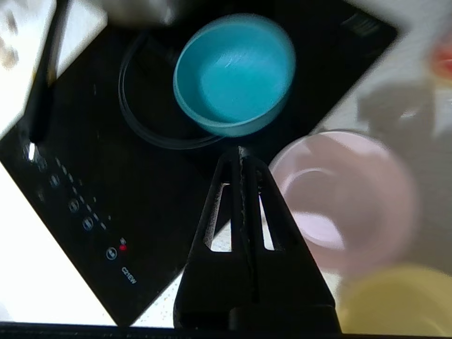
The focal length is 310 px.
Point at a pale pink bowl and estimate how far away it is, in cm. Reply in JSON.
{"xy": [344, 181], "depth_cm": 29.4}
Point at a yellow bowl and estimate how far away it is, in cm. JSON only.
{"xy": [409, 300], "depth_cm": 25.8}
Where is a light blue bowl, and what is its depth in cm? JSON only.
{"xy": [235, 66], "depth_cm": 32.6}
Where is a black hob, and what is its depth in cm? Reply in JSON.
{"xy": [112, 182], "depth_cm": 35.7}
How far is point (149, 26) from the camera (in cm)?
38.6
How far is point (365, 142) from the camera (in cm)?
27.0
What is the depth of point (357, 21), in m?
0.329
